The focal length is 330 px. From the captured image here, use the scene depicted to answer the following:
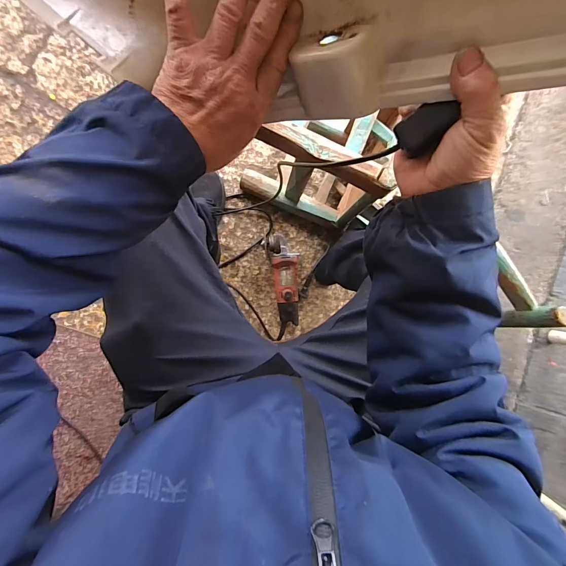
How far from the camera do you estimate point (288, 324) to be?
923 millimetres

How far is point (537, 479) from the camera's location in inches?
10.45

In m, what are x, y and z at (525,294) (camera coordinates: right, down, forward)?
(0.454, 0.021, 0.612)

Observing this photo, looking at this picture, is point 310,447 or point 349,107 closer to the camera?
point 310,447

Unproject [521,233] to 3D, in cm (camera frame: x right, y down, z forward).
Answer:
(69.4, -14.6, 95.3)

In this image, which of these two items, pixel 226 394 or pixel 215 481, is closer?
pixel 215 481

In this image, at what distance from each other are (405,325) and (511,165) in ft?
3.429

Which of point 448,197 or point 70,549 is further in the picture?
point 448,197

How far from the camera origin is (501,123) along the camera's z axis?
0.752 ft

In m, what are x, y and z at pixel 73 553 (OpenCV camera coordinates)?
(-0.085, 0.109, 0.132)

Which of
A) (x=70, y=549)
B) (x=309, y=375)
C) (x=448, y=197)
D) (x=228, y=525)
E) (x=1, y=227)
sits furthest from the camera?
(x=309, y=375)

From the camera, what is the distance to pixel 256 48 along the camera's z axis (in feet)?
0.815

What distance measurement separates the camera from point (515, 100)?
103.0cm

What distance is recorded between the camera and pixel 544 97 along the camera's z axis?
3.303ft

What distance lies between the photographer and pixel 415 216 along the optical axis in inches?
10.86

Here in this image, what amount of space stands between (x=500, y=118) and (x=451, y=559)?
0.912ft

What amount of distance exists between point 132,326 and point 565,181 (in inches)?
47.49

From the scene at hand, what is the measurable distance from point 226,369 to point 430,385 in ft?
0.867

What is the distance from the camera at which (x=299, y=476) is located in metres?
0.181

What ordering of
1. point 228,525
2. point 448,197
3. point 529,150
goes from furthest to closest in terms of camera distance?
point 529,150 → point 448,197 → point 228,525

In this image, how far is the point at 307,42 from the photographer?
0.880ft

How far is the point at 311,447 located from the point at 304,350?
11.98 inches

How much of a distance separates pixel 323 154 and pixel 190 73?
0.347m
